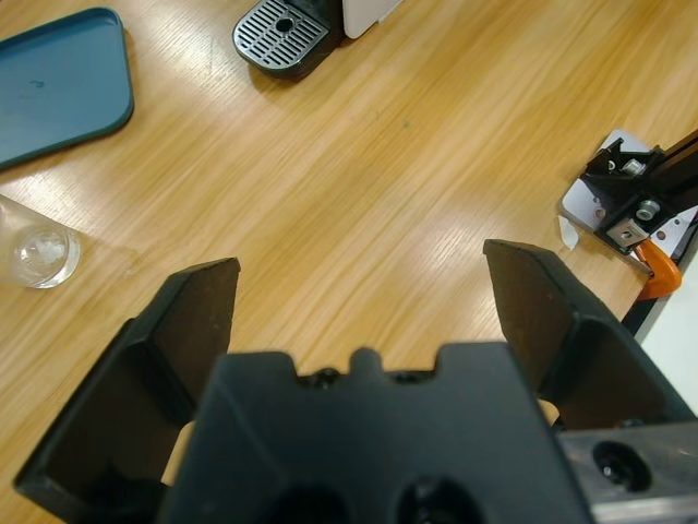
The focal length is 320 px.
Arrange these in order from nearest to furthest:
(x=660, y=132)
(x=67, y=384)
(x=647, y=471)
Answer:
(x=647, y=471) < (x=67, y=384) < (x=660, y=132)

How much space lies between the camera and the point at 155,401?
0.261 feet

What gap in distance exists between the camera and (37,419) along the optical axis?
0.936 feet

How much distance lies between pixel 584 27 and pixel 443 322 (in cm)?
37.3

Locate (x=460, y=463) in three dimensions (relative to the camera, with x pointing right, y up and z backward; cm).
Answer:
(1.4, -2.3, -4.2)

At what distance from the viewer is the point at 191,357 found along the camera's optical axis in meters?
0.088

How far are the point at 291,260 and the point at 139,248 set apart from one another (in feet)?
0.492

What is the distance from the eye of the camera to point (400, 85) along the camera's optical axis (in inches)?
13.52

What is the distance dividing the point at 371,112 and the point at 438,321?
0.225 m

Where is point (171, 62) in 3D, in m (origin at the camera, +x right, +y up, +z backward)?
(-0.203, 0.242, -0.353)

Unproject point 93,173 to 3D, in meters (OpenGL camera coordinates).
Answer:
(-0.271, 0.113, -0.330)

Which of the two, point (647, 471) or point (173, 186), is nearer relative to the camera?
point (647, 471)

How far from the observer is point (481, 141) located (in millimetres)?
330

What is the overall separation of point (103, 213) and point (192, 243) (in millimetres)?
99

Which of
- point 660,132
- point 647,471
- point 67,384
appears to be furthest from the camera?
point 660,132

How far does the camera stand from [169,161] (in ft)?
1.086

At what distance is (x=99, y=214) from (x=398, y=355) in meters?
0.325

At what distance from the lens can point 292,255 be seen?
0.311 meters

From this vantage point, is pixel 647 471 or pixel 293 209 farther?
pixel 293 209

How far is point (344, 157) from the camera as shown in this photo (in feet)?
1.080

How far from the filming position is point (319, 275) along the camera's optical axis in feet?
1.008

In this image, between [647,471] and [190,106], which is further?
[190,106]

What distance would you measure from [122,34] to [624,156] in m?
0.534
